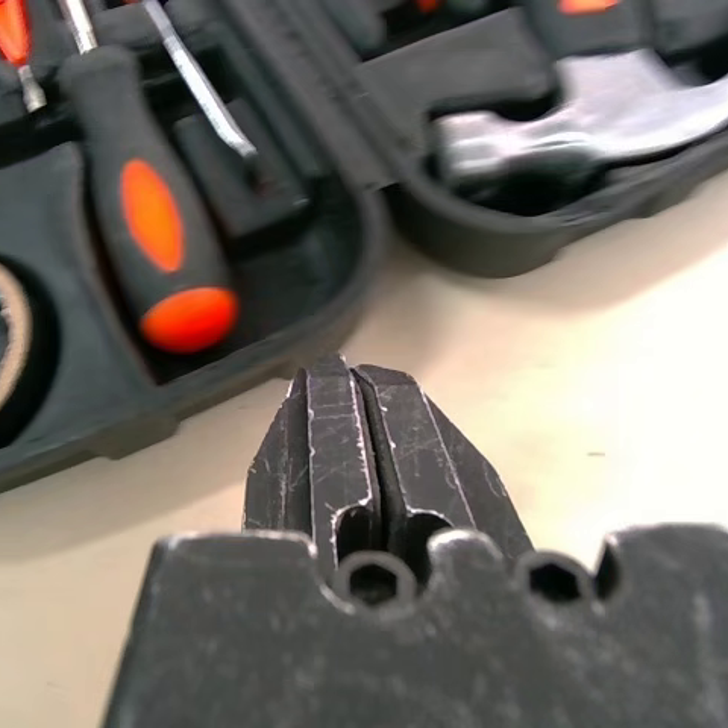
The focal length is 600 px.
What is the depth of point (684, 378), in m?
0.150
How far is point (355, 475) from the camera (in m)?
0.068
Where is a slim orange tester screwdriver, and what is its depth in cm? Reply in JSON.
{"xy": [160, 238], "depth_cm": 14.7}
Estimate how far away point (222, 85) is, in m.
0.180
